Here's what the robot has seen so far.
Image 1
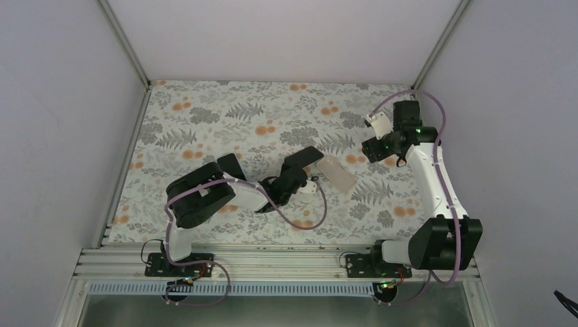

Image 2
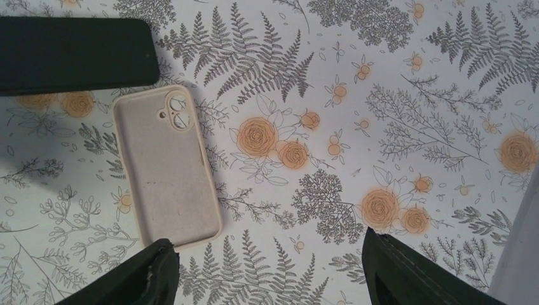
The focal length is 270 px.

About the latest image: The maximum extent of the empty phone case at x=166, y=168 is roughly 6 inches.
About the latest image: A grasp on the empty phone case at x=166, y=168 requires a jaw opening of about 3 inches.
